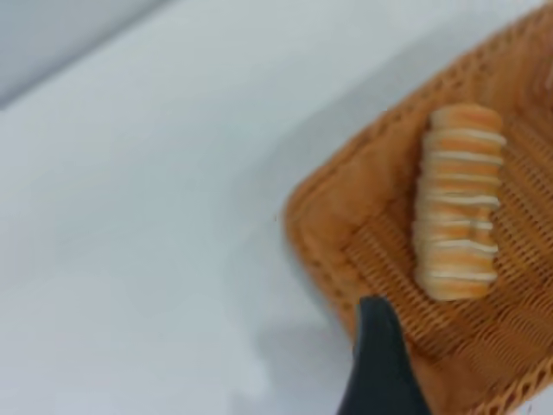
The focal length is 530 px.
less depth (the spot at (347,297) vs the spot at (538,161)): The spot at (347,297).
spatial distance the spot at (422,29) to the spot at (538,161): 165 millimetres.
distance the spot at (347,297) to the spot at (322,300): 95 millimetres.
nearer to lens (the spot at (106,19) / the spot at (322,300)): The spot at (322,300).
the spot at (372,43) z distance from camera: 509 millimetres.
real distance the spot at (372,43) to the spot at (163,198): 246 millimetres.
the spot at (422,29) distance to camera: 509 millimetres.
